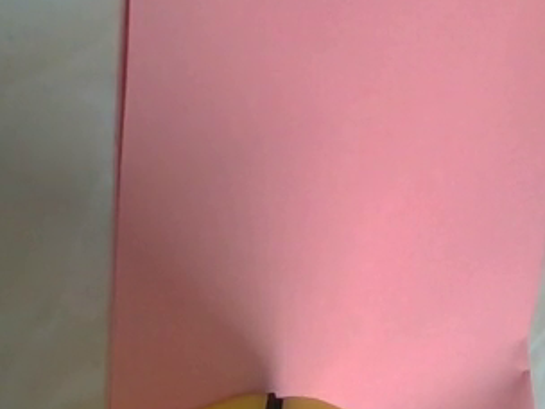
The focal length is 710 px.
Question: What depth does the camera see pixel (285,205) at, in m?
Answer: The depth is 0.085 m.

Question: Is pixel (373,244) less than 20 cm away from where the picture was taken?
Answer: yep

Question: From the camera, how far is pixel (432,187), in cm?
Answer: About 10.7 cm.

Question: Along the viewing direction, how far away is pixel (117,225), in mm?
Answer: 69 mm, roughly.

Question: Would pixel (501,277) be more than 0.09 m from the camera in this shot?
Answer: yep

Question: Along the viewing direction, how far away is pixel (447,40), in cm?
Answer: Around 9.7 cm.

